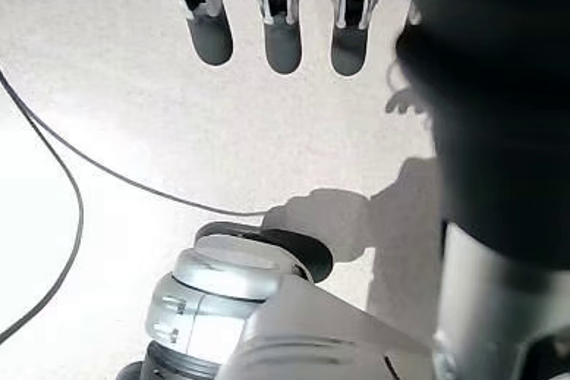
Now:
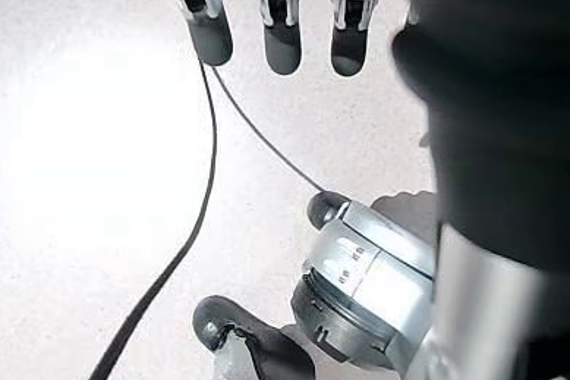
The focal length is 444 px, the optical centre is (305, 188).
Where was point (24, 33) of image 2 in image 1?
out of view
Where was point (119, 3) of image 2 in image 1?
out of view
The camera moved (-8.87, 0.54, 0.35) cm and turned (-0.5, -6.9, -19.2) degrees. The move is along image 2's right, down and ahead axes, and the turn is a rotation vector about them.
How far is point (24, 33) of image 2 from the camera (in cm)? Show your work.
Match in image 1: out of view, so can't triangulate
Estimated depth ≈ 58.4 cm
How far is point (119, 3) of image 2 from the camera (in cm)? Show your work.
Match in image 1: out of view, so can't triangulate
Estimated depth ≈ 58.8 cm
